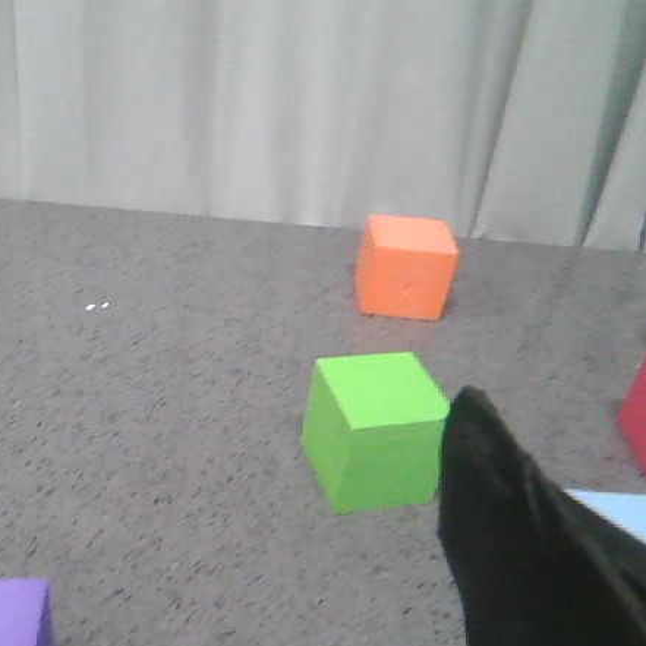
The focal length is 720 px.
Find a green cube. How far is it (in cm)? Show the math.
Location: (374, 428)
Edge pixels: (371, 355), (381, 507)
Apparent size = √((381 − 371)² + (507 − 355)²) = 152 px
Actual size ≈ 8.5 cm
Distance = focal length × actual size ÷ apparent size = 720 × 8.5 ÷ 152 = 40.3 cm
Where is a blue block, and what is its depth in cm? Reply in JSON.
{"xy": [642, 519], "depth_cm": 32.7}
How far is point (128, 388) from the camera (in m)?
0.47
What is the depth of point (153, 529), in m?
0.38
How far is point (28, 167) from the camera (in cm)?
69.6
